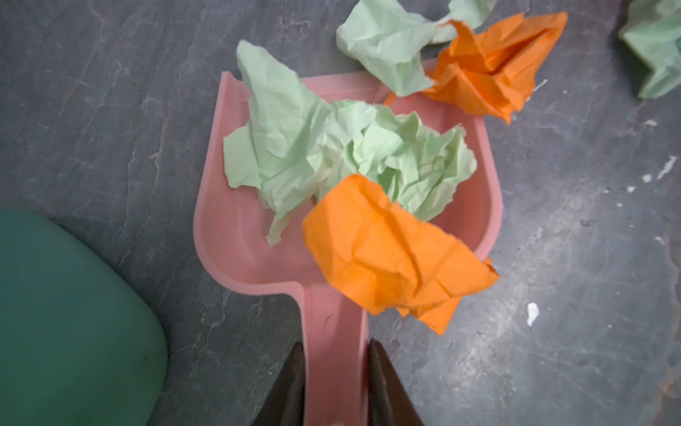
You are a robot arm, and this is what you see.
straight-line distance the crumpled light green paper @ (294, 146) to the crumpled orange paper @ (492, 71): 95 millimeters
